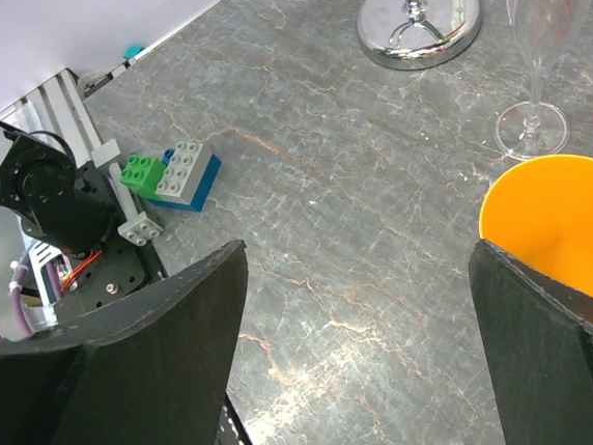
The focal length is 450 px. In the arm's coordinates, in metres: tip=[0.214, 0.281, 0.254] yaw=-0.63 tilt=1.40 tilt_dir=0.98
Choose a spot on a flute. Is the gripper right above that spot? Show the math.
Flute: pixel (543, 9)
Where the gripper would land: (431, 364)
Error right in the image: about 0.101 m
Error up in the image: about 0.181 m
Image right, in the arm's axes = (cos(yaw), sin(yaw)) = (cos(-0.63), sin(-0.63)) = (0.808, -0.589)
Image up, in the arm's axes = (-sin(yaw), cos(yaw)) = (0.589, 0.808)
Move = error right * image right + error up * image up = 0.101 * (0.808, -0.589) + 0.181 * (0.589, 0.808) = (0.188, 0.087) m
Goal = tip + move = (0.214, 0.281) + (0.188, 0.087) = (0.402, 0.368) m
Length of the move = sqrt(0.188^2 + 0.087^2) = 0.207 m
Lined up (within 0.02 m)? 0.207 >= 0.02, so no
